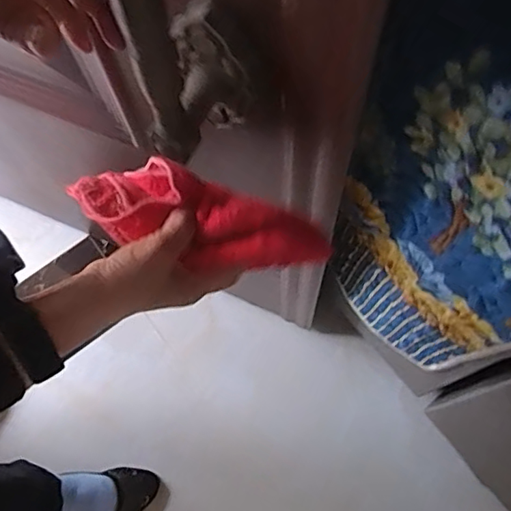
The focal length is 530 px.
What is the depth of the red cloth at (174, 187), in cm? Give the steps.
Endpoints: (80, 178), (321, 260)
True span ≈ 21.3 cm
Span in the image = sqrt((321 - 80)^2 + (260 - 178)^2) = 255 px
Distance = focal length * true span / span in the image = 530 * 21.3 / 255 = 44.3 cm
